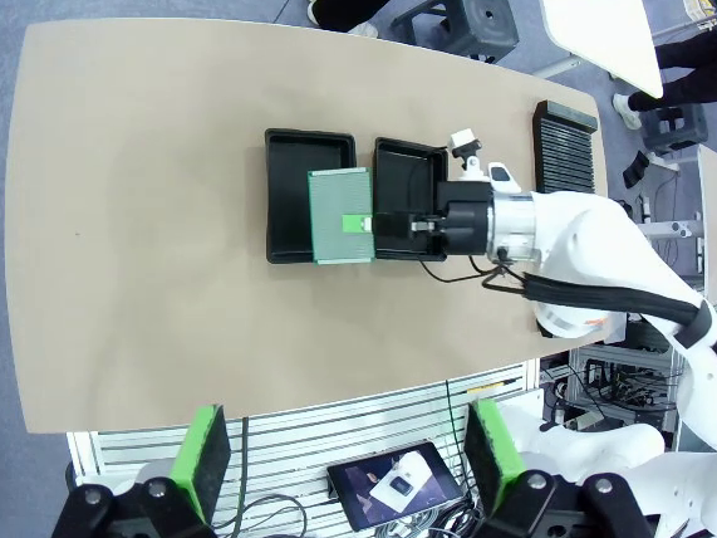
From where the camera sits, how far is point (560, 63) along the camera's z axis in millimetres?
1209

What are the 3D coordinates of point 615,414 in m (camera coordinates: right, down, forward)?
(1.191, 0.662, 1.776)

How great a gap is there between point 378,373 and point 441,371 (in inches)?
4.95

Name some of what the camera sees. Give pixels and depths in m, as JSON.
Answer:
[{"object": "BCB", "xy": [340, 215], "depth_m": 0.560}]

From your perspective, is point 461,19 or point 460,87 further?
point 461,19

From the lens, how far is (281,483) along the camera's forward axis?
79.4cm

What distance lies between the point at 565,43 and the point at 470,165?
2.312 ft

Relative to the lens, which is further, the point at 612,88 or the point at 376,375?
the point at 612,88

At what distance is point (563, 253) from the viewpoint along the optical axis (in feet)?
1.56

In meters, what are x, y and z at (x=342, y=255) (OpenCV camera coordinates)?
(-0.020, -0.017, 0.566)

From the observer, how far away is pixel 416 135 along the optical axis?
2.437 feet

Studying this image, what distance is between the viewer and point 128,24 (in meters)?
0.54

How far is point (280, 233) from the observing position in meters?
0.65

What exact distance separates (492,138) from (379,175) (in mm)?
272

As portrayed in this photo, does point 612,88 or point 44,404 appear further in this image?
point 612,88

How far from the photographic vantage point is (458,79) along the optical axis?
0.78 metres

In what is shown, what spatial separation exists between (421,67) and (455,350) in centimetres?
50.8

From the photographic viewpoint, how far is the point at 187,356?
59.1cm
